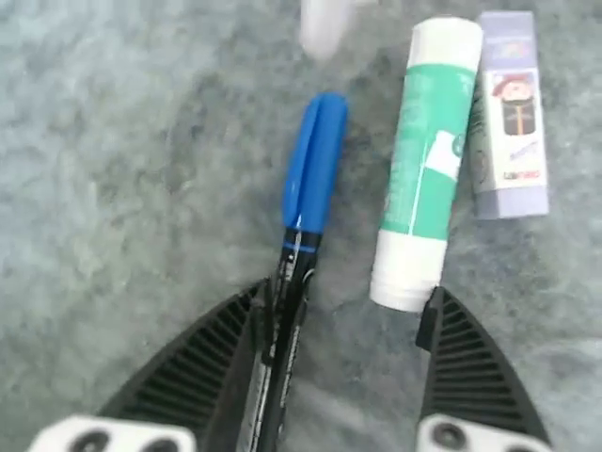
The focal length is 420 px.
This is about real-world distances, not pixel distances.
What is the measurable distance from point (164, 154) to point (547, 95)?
126 millimetres

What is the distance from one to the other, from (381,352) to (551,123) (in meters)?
0.093

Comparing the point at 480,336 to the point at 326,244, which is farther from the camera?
the point at 326,244

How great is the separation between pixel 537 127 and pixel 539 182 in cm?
1.6

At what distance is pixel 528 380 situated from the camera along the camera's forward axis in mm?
139

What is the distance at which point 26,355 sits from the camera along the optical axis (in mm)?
133

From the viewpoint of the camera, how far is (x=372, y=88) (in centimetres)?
13.6

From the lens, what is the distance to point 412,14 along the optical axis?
0.448ft

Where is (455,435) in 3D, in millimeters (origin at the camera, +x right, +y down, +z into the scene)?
(26, 37, 75)

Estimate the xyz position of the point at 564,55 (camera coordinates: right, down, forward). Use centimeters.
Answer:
(8.4, -5.6, 14.0)

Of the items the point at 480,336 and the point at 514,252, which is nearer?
the point at 480,336

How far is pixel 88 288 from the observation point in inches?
5.25

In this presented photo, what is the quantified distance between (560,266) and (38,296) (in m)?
0.167

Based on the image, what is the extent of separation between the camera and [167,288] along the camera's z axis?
13.4 centimetres

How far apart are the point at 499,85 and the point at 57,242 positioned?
14.2 centimetres

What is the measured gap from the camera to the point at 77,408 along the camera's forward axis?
0.437ft

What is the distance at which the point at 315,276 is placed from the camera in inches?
5.39

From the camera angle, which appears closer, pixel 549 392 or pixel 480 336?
pixel 480 336

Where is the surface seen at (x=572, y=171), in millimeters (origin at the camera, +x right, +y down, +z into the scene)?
(86, -18, 140)

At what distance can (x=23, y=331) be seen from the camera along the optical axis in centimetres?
13.3

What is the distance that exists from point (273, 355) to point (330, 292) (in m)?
0.028
